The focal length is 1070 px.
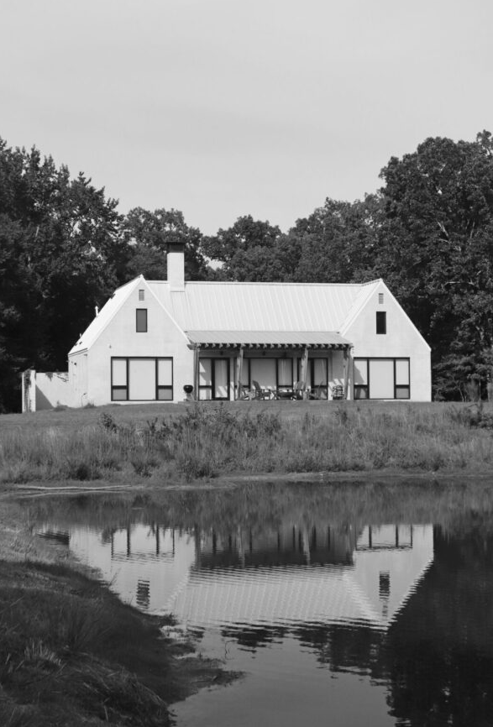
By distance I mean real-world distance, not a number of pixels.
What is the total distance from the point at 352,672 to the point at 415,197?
5051 centimetres

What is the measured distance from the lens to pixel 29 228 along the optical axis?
59945 mm

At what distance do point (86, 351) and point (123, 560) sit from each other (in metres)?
35.2

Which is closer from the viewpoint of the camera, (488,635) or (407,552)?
(488,635)

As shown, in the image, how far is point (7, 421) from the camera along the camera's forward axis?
121 ft

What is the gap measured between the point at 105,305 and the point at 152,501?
111 feet

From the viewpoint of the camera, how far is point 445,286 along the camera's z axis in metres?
58.9

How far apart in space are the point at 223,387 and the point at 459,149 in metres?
19.0

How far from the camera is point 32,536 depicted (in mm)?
16644

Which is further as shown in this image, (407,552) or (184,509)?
(184,509)

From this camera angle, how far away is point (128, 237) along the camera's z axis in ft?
242

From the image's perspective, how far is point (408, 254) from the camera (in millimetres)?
59074

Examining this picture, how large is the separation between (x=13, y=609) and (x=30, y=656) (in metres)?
1.26

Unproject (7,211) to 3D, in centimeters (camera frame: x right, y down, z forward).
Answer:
(-1397, -888, 6302)

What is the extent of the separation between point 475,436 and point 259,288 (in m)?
25.3

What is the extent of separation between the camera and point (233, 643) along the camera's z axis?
11089 mm

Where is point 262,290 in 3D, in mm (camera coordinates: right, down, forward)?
(821, -3784, 55462)

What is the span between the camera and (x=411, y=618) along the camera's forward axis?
1218 centimetres

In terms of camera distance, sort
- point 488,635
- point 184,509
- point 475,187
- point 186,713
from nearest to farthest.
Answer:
point 186,713 → point 488,635 → point 184,509 → point 475,187

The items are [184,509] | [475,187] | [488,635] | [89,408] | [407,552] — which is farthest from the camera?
[475,187]

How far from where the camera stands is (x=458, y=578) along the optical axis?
1461 centimetres

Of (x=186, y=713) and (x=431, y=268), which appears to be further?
(x=431, y=268)

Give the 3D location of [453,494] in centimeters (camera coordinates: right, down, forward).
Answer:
(490, 308, 2537)
